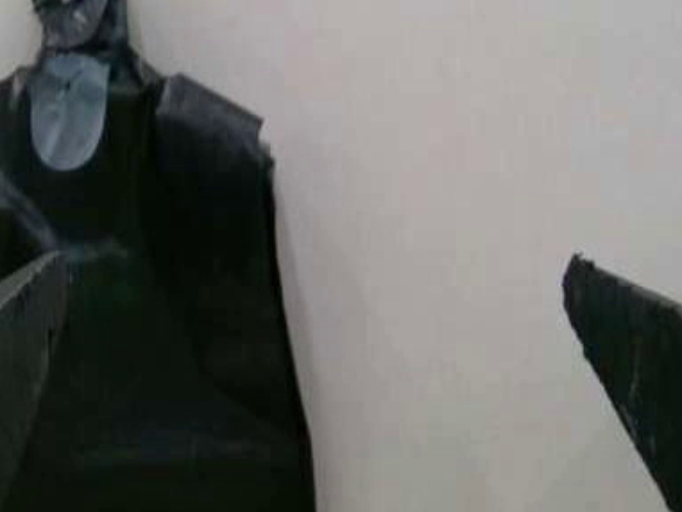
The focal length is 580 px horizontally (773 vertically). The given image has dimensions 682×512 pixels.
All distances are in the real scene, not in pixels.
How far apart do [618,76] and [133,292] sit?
0.400 meters

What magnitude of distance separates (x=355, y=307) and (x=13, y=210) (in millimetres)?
284

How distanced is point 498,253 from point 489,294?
2.8cm

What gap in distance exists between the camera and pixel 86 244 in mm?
418

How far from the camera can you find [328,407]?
533mm

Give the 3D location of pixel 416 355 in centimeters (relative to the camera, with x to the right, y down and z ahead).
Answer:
(6.4, 6.6, 52.8)

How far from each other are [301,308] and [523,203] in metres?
0.196

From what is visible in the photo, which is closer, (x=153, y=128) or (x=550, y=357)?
(x=153, y=128)

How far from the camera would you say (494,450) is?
0.554m

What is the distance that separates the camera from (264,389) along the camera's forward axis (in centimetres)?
42.6

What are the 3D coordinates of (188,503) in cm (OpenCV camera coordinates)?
(-12.3, 15.1, 45.7)

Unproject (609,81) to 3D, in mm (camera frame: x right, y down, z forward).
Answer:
(208, -103, 493)

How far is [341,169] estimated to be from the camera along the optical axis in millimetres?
488

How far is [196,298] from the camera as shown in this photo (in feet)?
1.379

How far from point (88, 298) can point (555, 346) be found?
1.296 feet

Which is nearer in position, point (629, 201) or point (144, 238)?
point (144, 238)

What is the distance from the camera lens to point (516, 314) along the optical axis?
0.527 metres

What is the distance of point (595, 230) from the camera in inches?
20.39

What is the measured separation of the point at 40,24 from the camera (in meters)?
0.441

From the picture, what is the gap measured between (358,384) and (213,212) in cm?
19.9
